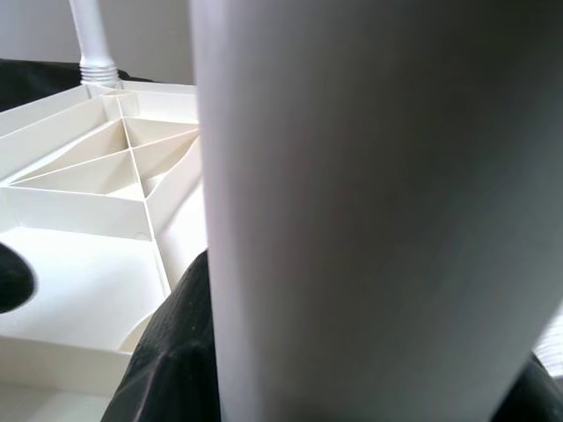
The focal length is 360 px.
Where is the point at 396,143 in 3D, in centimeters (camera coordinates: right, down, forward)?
(1.5, -0.8, 4.7)

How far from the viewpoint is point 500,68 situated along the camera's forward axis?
0.044m

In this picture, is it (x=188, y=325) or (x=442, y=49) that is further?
(x=188, y=325)

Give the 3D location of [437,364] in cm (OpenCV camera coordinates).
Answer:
(2.7, 2.7, 6.1)

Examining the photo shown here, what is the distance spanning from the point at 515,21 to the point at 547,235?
31mm

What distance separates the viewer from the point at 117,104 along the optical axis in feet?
1.509

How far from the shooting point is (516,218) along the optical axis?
2.02 inches

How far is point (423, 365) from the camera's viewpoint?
0.199 feet

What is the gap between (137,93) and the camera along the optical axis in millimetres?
451

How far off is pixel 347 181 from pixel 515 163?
23 millimetres

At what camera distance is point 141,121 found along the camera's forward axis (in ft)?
1.246

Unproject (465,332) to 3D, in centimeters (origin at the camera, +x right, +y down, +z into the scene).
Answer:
(3.0, 2.1, 5.8)

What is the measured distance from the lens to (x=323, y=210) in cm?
5.2

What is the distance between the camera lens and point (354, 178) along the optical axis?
0.163 ft

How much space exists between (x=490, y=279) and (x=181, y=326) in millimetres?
52

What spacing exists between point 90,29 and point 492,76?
59.7 cm

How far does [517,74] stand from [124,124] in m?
0.403

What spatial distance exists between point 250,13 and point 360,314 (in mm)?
47

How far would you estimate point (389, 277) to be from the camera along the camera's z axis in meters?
0.055
